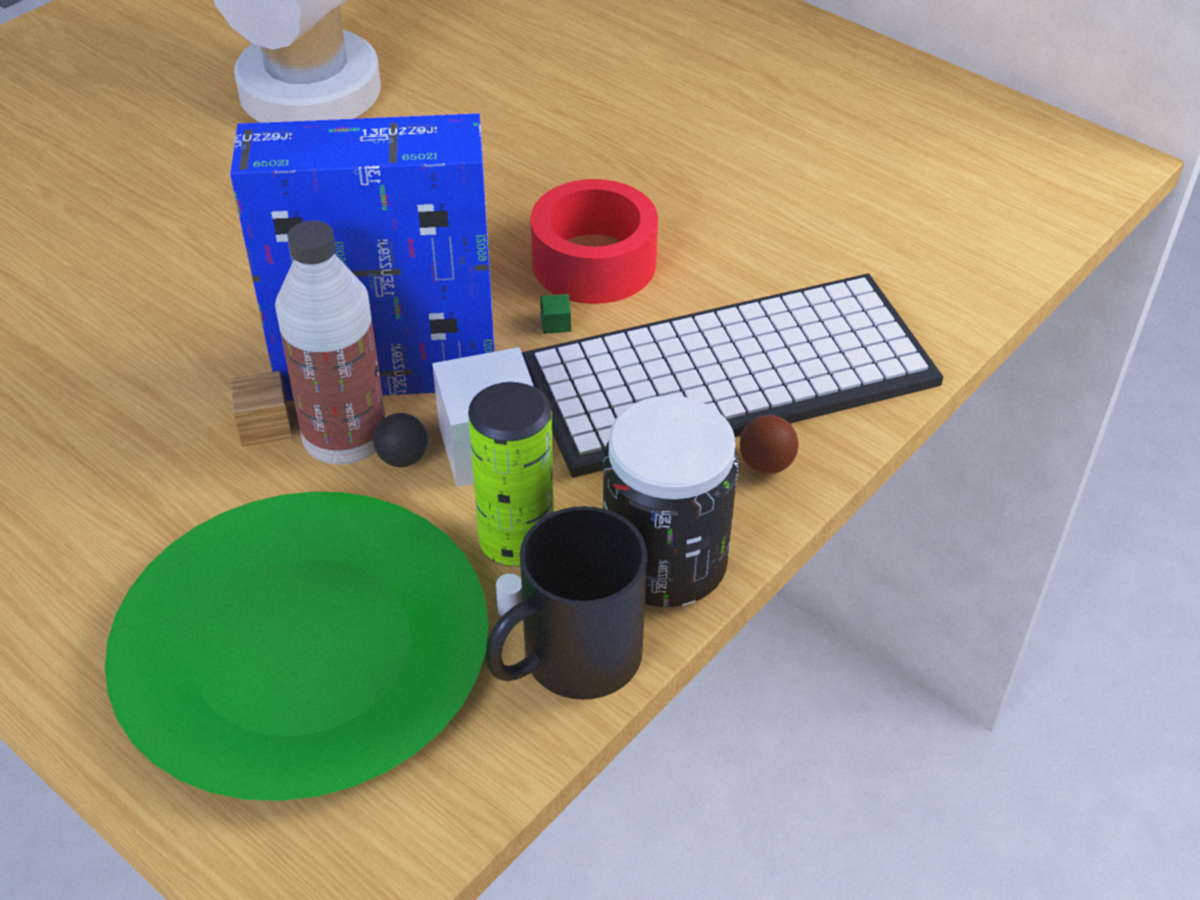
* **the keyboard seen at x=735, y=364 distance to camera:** 114.6 cm
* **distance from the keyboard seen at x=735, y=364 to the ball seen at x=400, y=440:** 26.7 cm
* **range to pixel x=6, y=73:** 144.6 cm
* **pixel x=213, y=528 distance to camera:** 103.3 cm
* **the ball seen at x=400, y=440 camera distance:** 106.5 cm
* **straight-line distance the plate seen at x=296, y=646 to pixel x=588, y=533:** 20.8 cm
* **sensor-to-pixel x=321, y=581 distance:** 101.5 cm
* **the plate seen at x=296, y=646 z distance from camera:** 97.8 cm
